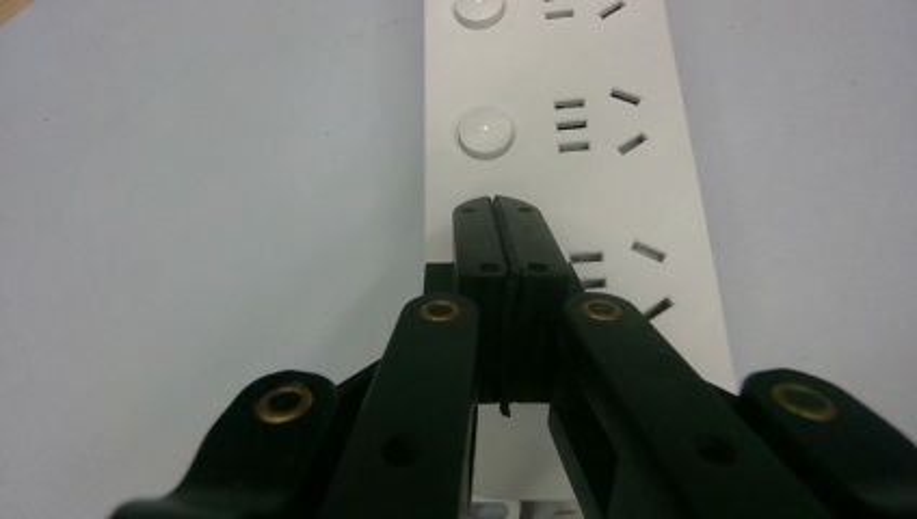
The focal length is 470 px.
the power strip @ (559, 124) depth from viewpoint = 12.8 centimetres
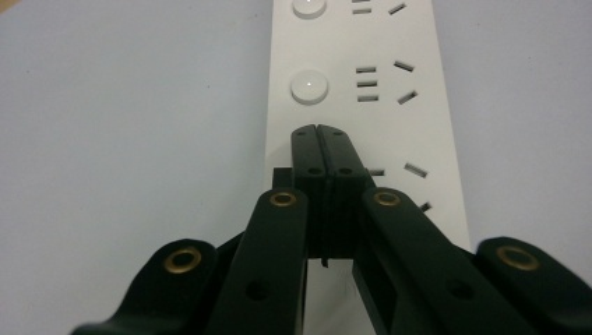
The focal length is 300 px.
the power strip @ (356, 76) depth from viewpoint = 12.4 centimetres
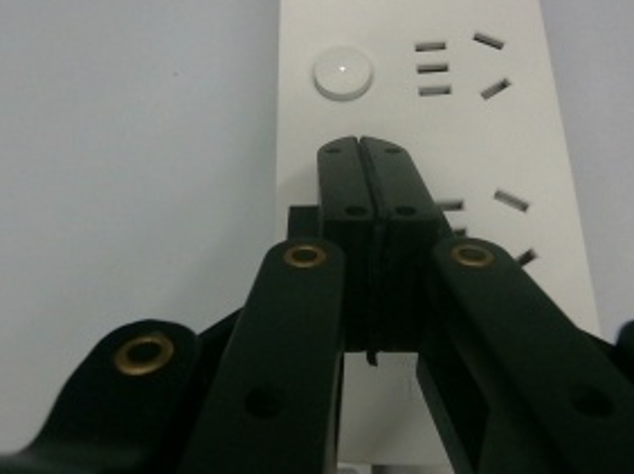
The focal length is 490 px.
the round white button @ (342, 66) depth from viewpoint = 12.7 centimetres
